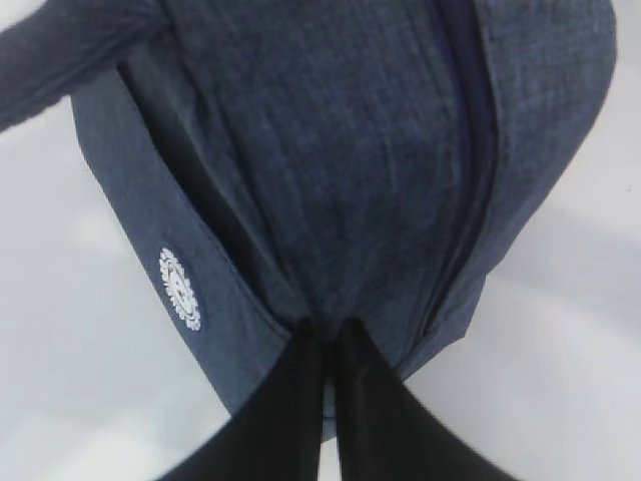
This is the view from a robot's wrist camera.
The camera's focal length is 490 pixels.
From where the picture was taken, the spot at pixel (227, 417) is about 0.196m away.
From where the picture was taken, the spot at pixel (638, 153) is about 0.286m away.
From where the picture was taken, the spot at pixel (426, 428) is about 0.073m away.
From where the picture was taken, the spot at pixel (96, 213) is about 0.246m away.
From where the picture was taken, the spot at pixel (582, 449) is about 0.194m away.
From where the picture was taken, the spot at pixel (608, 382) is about 0.209m away.
